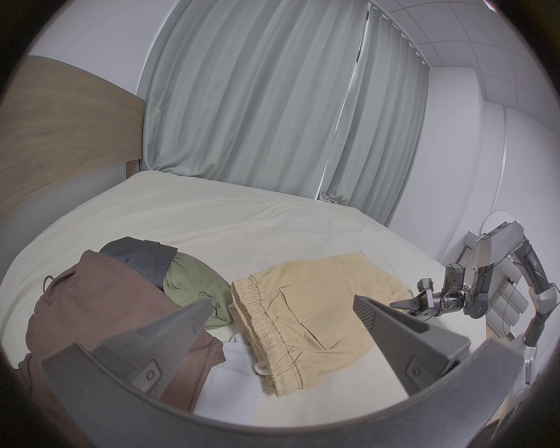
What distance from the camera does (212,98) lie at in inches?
29.68

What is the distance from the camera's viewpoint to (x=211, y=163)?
0.940m

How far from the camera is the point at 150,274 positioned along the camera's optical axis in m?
0.175

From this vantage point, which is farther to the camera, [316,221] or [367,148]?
[367,148]

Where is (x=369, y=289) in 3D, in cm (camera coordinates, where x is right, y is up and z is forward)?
(23.0, -16.8, 33.6)

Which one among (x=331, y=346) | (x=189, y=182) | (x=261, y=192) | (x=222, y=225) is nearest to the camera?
(x=331, y=346)

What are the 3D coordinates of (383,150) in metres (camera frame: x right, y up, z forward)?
(1.174, 0.831, 1.396)

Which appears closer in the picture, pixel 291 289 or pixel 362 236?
pixel 291 289

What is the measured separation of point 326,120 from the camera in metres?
1.059

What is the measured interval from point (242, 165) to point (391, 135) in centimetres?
163.6

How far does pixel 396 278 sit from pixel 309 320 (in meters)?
0.425

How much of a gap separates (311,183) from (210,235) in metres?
1.105

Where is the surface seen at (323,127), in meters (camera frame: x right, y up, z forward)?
(0.355, 0.787, 1.084)

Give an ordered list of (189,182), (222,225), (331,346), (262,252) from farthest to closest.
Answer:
(189,182) → (222,225) → (262,252) → (331,346)

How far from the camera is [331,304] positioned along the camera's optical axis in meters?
0.250

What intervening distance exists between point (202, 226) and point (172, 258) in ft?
0.650

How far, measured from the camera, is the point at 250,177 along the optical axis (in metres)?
1.122

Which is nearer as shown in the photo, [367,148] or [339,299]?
[339,299]

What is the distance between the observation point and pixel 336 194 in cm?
142.6

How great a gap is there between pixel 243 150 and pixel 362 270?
1.025 metres

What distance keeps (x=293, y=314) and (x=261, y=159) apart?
42.50 inches

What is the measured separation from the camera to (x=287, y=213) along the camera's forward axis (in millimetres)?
741

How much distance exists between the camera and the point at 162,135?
2.437 feet
